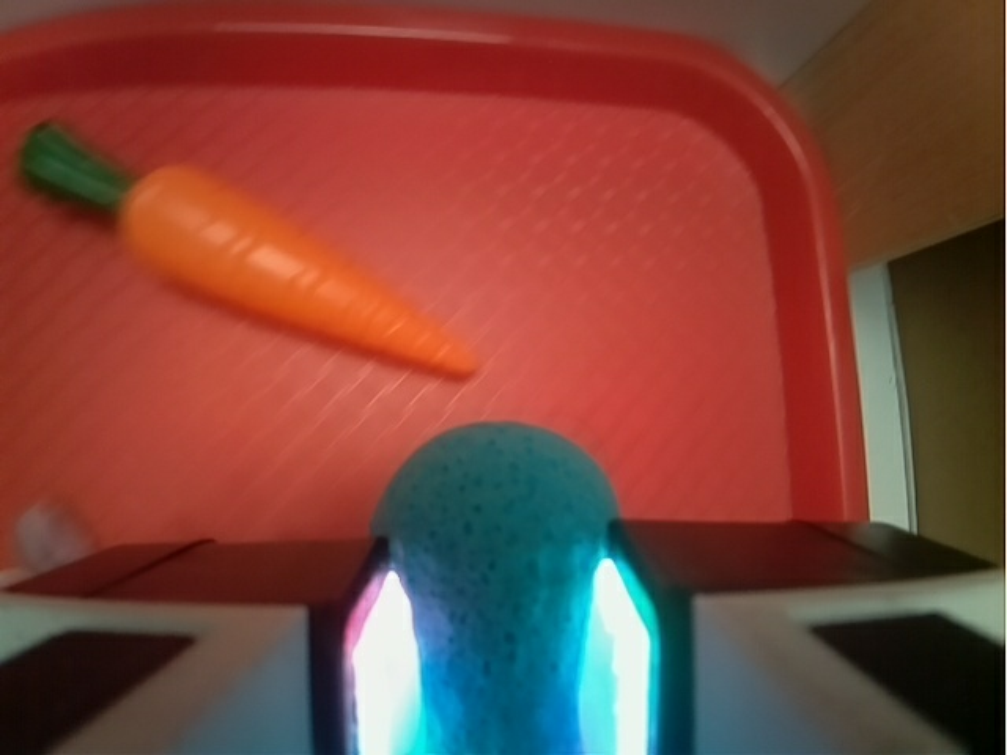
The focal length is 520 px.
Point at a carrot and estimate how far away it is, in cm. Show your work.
Location: (277, 268)
Opposite edges: (30, 130), (436, 374)
Apparent size = √((436 − 30)² + (374 − 130)²) = 474 px
Real size ≈ 13.4 cm
Distance from the camera = focal length × real size / apparent size = 520 × 13.4 / 474 = 14.7 cm
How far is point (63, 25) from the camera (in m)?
0.137
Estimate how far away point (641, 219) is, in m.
0.176
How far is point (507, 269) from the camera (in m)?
0.166
